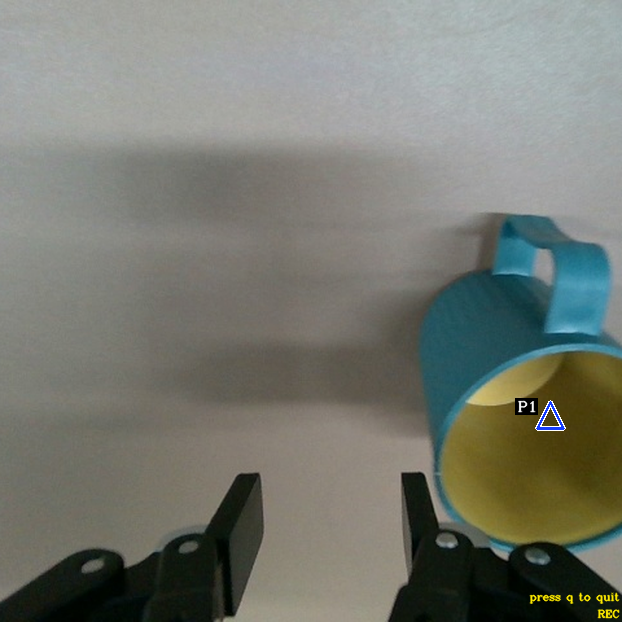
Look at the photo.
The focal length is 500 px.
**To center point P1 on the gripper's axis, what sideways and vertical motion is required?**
4 inches right and 0 inches up to line up with point P1.

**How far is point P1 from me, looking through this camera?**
Point P1 sits about 9 inches away.

